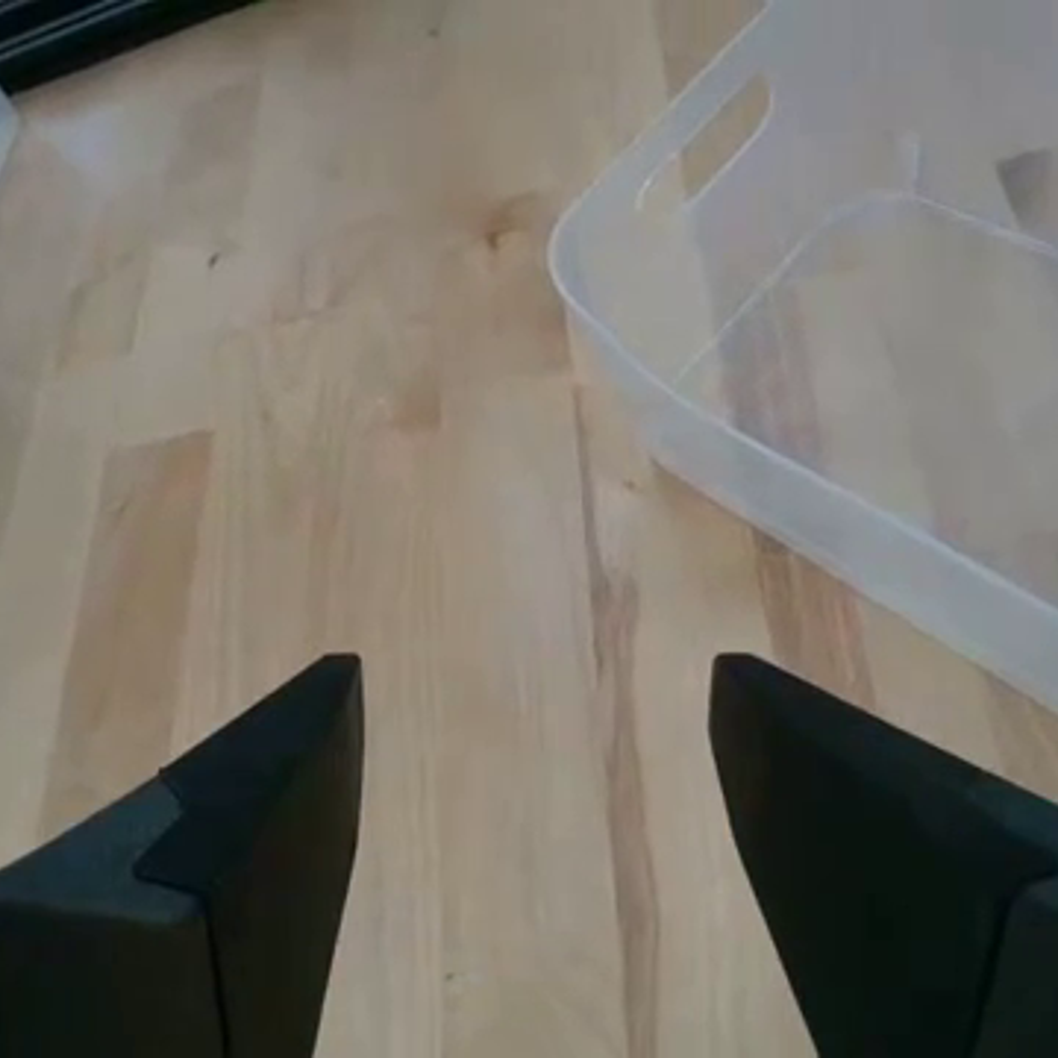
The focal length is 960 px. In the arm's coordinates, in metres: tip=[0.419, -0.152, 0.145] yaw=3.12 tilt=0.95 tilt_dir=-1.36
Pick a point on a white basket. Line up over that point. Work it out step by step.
White basket: at (985, 333)
Spot straight below the gripper: (682, 934)
Offset right in the image: about 0.110 m
Offset up in the image: about 0.156 m
Image right, in the arm's axes = (cos(yaw), sin(yaw)) = (cos(3.12), sin(3.12)) = (-1.000, 0.022)
Image up, in the arm's axes = (-sin(yaw), cos(yaw)) = (-0.022, -1.000)
Move = offset right * image right + offset up * image up = 0.110 * (-1.000, 0.022) + 0.156 * (-0.022, -1.000) = (-0.113, -0.154) m
Target = tip + move = (0.419, -0.152) + (-0.113, -0.154) = (0.306, -0.306) m
Distance to move = sqrt((-0.113)^2 + (-0.154)^2) = 0.191 m
Lined up to begin with (within 0.02 m)? 0.191 >= 0.02, so no
